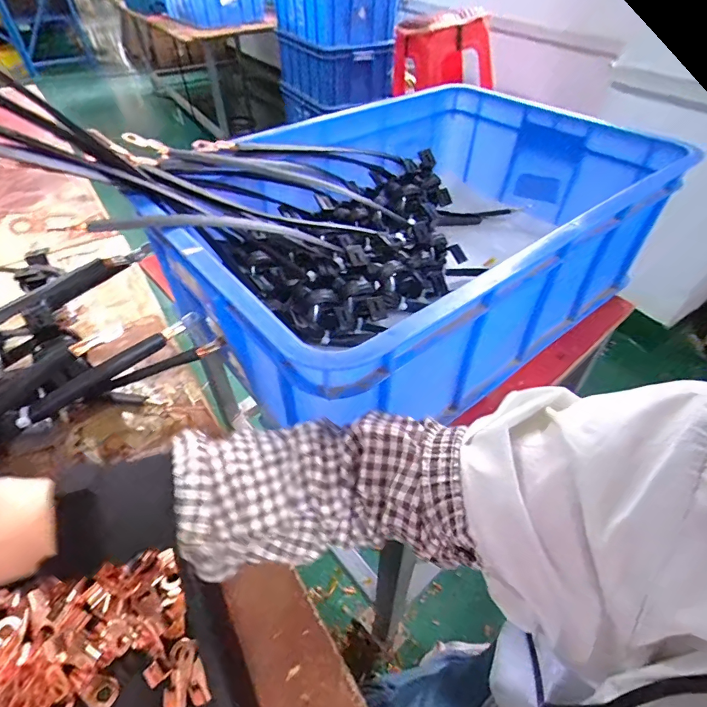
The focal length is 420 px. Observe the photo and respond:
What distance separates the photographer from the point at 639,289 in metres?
1.358

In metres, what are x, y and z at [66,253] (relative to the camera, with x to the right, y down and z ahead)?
(-0.469, -0.164, 0.687)

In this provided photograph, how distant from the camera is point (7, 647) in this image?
31.6 centimetres

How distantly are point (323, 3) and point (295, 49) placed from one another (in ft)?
0.837

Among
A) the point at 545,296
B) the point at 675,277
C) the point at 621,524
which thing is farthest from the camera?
the point at 675,277

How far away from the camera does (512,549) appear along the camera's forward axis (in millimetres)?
201

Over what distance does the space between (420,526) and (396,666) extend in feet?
2.843

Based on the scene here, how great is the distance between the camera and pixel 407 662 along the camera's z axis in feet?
2.962

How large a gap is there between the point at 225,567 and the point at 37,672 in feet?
0.598

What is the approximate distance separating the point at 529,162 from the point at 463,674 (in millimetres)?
745

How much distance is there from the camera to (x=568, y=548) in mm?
189

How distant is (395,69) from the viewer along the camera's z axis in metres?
2.175

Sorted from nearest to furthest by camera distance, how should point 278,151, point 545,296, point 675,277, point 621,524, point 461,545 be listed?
point 621,524 → point 461,545 → point 545,296 → point 278,151 → point 675,277

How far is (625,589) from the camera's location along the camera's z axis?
0.556 feet

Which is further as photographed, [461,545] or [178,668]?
[178,668]

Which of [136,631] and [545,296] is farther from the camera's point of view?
[545,296]

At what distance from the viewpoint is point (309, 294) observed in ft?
1.706

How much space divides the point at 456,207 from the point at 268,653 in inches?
26.71

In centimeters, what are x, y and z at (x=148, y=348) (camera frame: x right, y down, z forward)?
(-20.7, -0.6, 42.7)

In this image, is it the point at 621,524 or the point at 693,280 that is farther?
the point at 693,280

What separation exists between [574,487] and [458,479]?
0.060 meters

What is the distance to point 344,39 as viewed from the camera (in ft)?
7.433

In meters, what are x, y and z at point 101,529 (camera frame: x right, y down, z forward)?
(-0.136, 0.095, 0.230)
